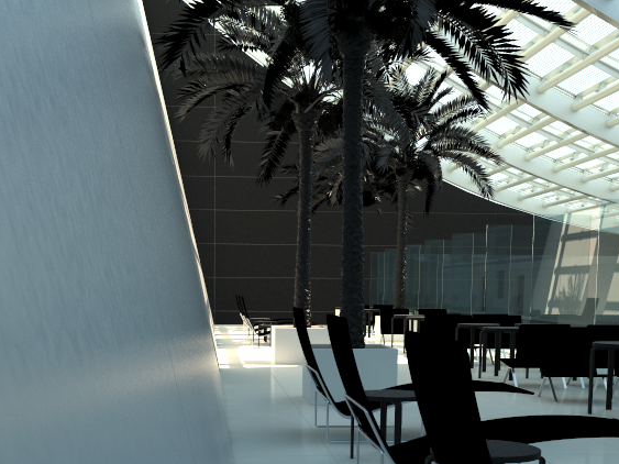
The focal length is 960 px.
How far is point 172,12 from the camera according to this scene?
119ft

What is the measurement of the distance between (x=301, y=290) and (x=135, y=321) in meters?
15.9

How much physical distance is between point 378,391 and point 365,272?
28980 mm

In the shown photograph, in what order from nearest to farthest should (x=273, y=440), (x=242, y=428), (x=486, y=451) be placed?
(x=486, y=451) → (x=273, y=440) → (x=242, y=428)

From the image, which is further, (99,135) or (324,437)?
(324,437)

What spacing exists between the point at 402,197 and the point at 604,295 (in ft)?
36.8

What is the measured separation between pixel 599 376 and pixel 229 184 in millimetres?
25655

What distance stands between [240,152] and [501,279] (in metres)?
18.0

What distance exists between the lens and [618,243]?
559 inches

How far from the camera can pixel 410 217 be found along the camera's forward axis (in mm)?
33912

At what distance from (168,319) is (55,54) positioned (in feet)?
4.08

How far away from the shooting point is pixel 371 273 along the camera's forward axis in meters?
33.9

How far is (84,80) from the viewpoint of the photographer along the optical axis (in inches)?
56.2

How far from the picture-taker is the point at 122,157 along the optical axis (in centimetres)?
193

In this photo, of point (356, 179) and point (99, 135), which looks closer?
point (99, 135)

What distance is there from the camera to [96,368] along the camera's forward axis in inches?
32.1

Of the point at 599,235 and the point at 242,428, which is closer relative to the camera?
the point at 242,428

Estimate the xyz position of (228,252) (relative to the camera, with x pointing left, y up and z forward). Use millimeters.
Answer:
(3023, -774, 35959)

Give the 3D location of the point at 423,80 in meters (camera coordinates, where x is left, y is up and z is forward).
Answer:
(-2.65, 3.44, 23.46)

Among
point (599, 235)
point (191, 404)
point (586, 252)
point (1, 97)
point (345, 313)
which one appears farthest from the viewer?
point (586, 252)

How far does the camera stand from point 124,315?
3.93 ft

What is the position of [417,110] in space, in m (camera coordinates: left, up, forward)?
(-1.95, 2.15, 18.22)

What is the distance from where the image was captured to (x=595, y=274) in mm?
15492
